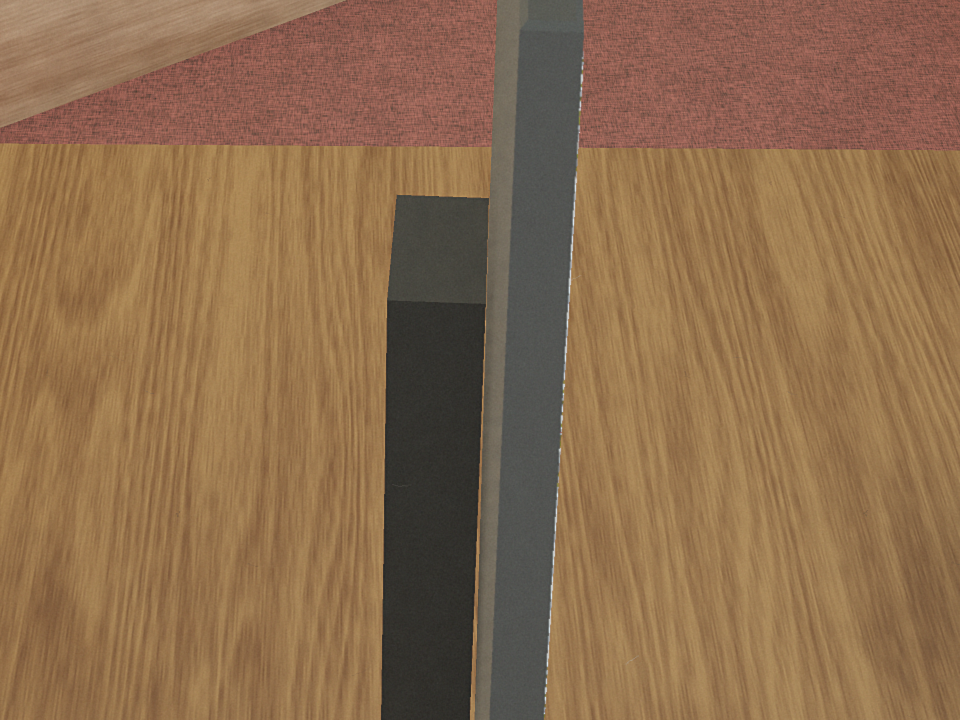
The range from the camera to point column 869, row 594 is 1.013 m.
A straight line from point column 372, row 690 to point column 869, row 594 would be 0.204 m long.
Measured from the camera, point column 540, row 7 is 0.322 m away.
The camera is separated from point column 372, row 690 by 0.955 m.
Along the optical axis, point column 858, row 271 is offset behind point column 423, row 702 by 0.502 m.
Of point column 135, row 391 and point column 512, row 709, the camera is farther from point column 135, row 391.
